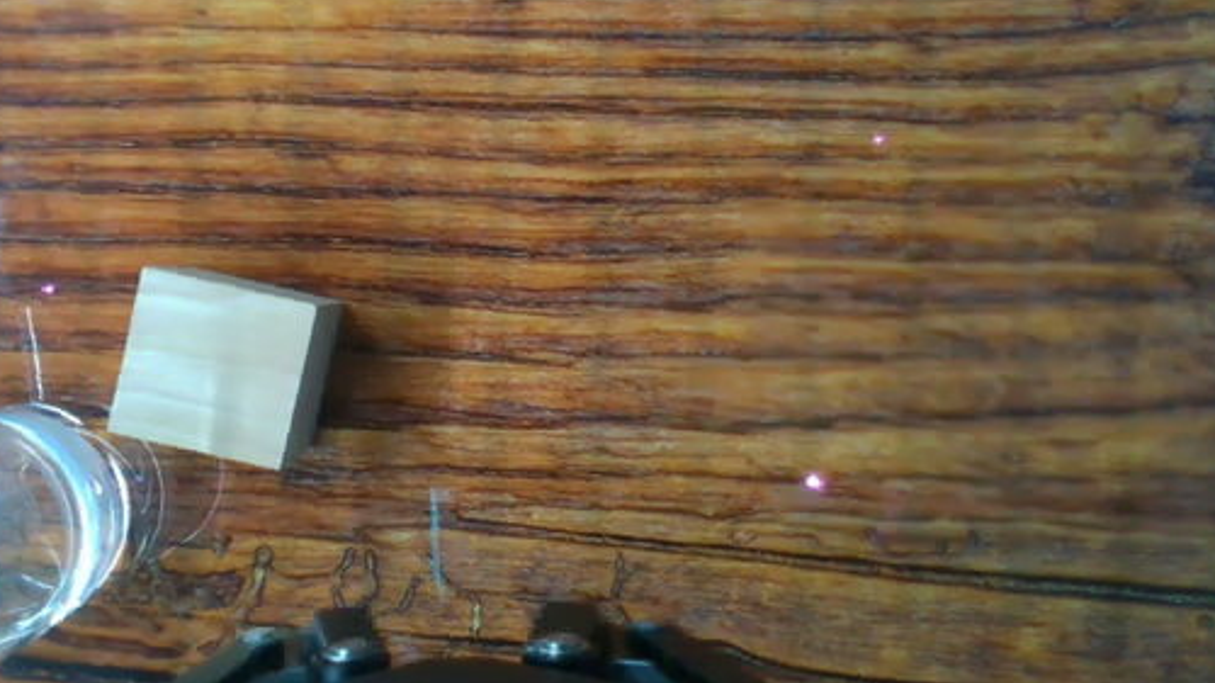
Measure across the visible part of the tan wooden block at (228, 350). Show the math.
Real span ~ 5.8 cm
Edges: (205, 452), (244, 281)
Apparent span = sqrt((244 - 205)**2 + (452 - 281)**2) = 175 px
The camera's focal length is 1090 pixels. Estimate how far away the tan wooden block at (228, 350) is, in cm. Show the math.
Distance from the camera = focal length * real span / apparent span = 1090 * 5.8 / 175 = 36.1 cm
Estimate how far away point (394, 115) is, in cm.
41.9
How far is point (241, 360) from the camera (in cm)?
36.3
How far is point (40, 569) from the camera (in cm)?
40.3
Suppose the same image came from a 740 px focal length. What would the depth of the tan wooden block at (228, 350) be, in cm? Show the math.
Distance from the camera = focal length * real span / apparent span = 740 * 5.8 / 175 = 24.5 cm
